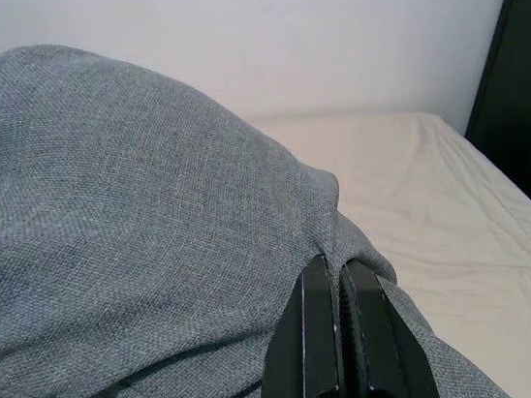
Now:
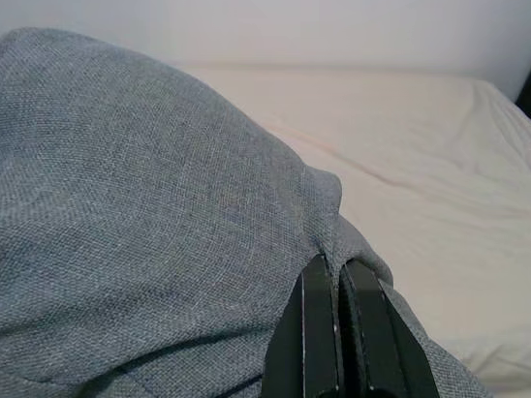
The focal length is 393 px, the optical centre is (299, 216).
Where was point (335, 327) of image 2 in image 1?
on the gripper
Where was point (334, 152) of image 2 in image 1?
hidden
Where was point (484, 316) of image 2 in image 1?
out of view
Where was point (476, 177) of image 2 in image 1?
[426, 230]
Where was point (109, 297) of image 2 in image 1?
moved
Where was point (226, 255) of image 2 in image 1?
moved
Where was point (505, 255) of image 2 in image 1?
[462, 326]
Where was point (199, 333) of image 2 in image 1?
moved
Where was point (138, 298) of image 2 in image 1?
moved
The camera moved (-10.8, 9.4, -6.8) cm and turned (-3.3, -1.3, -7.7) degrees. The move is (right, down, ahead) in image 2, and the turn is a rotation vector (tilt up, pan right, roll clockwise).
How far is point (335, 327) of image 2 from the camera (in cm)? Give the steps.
Same point in image 1: it moves with the camera, so can't triangulate
Estimated depth ≈ 8.1 cm
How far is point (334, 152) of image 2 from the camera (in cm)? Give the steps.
Same point in image 1: hidden, so can't triangulate
Estimated depth ≈ 78.9 cm
